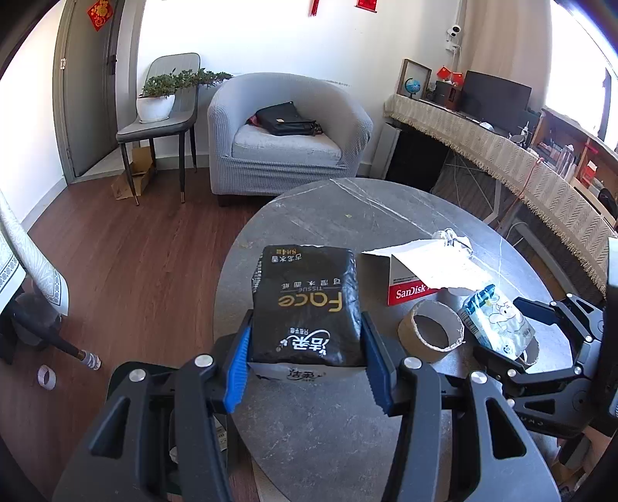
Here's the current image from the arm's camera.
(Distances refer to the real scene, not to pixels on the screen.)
the spot at pixel x=365, y=448 to the spot at pixel x=328, y=133 straight line = 49 in
the spot at pixel x=136, y=161 / the spot at pixel x=411, y=73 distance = 79 in
the spot at pixel x=466, y=109 z distance from camera = 45 in
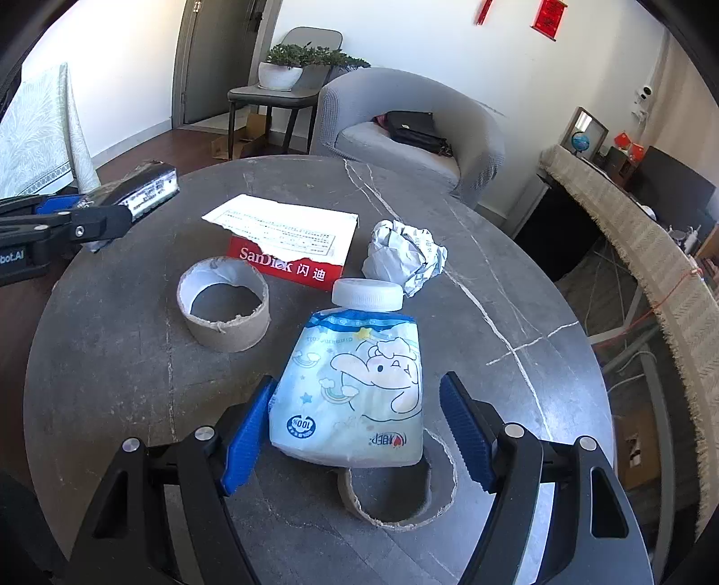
the spot at pixel x=140, y=268 to the spot at pixel x=321, y=440 straight line = 6 in
the spot at pixel x=153, y=380 / the spot at pixel x=210, y=117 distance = 106 in
the spot at pixel x=140, y=268 z distance from camera = 6 in
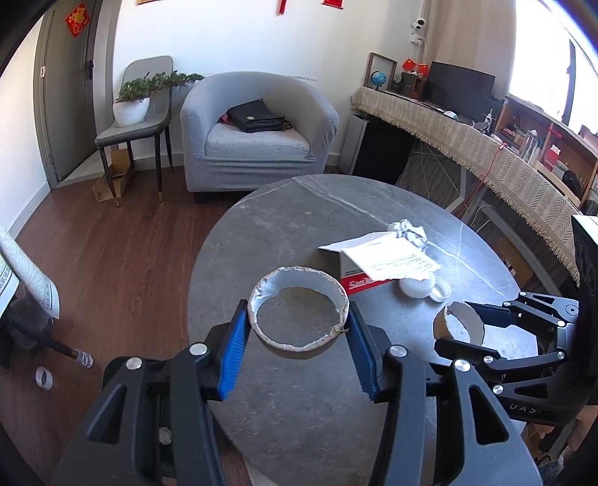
the spot at pixel x=151, y=129 to the spot at pixel x=369, y=168 straight line = 56 in
the spot at pixel x=201, y=202 / the spot at pixel x=162, y=224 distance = 10 in
the spot at pixel x=286, y=129 z distance from camera = 44 in
